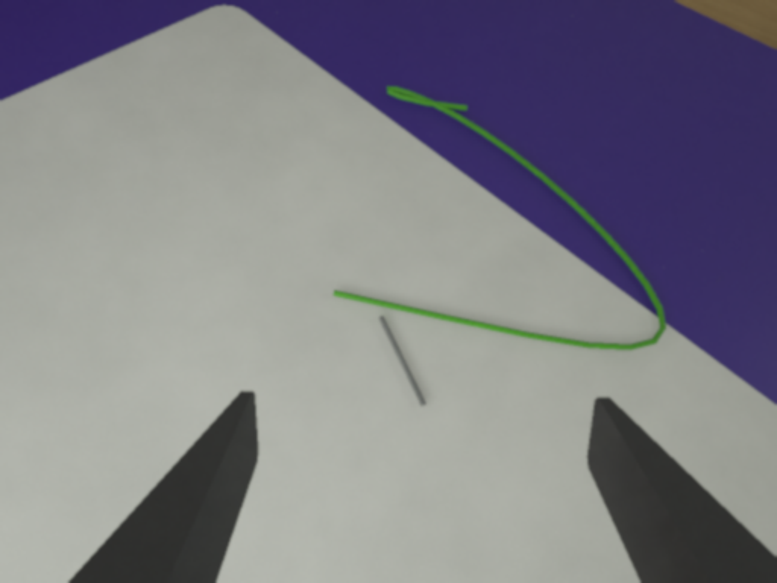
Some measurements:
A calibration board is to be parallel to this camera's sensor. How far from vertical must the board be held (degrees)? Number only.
56
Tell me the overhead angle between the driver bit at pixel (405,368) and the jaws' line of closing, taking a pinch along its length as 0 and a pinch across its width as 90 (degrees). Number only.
65
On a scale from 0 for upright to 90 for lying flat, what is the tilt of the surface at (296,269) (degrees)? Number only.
90
